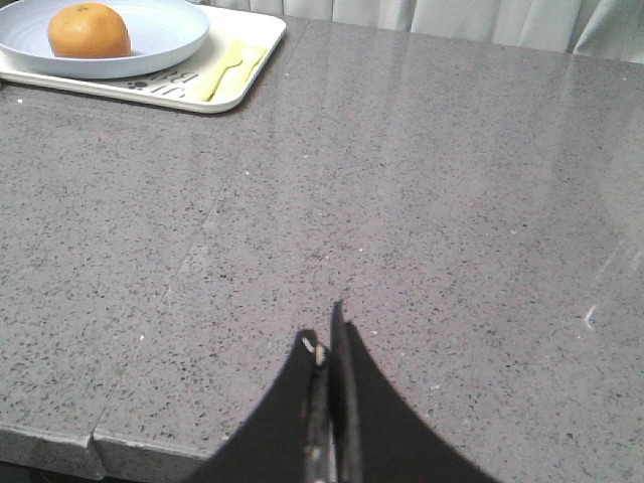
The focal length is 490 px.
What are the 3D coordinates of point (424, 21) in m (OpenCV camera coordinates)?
(0.146, -0.289, 0.694)

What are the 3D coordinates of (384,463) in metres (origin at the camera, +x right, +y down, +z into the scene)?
(0.009, 0.030, 0.064)

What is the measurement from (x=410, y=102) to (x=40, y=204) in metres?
0.363

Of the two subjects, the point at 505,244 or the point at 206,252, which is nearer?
the point at 206,252

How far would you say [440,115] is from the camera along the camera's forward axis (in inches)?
20.25

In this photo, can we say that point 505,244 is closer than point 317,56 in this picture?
Yes

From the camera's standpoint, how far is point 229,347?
0.906 feet

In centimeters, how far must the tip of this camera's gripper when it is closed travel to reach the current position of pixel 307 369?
2.6

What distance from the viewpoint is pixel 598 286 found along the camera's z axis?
1.116 feet

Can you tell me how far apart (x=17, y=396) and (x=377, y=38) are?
1.932 ft

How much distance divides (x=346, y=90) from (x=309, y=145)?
128 mm

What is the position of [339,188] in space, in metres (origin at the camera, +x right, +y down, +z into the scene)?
(0.017, -0.033, 0.399)

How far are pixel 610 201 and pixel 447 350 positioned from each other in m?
0.235

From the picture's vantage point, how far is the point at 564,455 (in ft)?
0.809

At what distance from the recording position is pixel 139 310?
290 millimetres

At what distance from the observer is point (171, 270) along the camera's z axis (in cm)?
31.6

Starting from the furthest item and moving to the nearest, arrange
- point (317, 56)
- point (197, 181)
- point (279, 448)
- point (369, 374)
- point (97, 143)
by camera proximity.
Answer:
point (317, 56) > point (97, 143) > point (197, 181) > point (369, 374) > point (279, 448)

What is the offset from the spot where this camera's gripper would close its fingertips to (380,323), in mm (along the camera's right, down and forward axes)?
(34, 24, 182)

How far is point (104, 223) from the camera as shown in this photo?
13.49 inches

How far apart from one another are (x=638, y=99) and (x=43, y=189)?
2.075ft

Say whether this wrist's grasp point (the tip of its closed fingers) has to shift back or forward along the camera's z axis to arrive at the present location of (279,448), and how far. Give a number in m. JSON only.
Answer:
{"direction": "back", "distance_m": 0.048}

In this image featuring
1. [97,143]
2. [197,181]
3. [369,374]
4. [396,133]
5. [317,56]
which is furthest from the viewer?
[317,56]

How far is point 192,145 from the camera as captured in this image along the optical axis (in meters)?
0.426

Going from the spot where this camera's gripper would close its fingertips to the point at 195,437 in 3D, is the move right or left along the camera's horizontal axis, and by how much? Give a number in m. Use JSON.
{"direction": "left", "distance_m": 0.061}

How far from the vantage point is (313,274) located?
1.066 feet

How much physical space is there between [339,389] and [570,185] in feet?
1.353

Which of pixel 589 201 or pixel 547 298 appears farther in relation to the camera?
pixel 589 201
